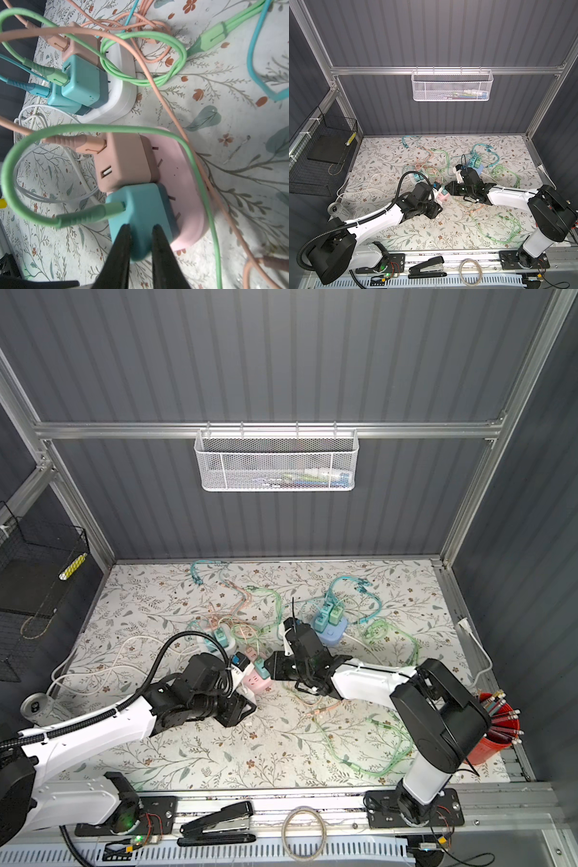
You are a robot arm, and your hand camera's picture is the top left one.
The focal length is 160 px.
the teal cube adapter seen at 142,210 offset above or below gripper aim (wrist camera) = 9 mm up
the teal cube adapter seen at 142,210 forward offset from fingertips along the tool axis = 7 mm
